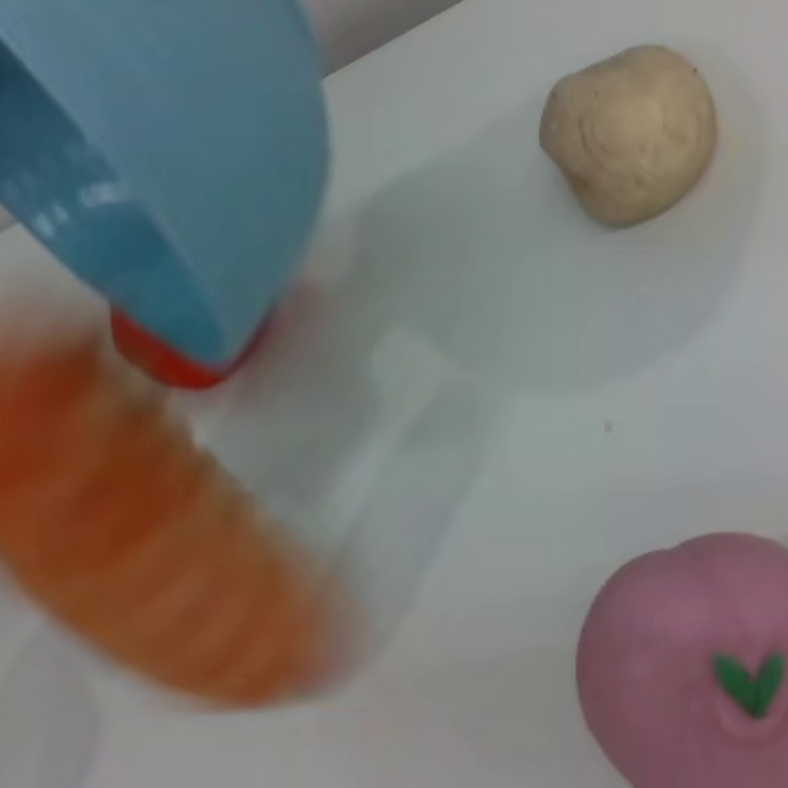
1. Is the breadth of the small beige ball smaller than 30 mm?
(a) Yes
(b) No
(b)
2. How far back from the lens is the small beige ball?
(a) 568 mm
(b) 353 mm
(b)
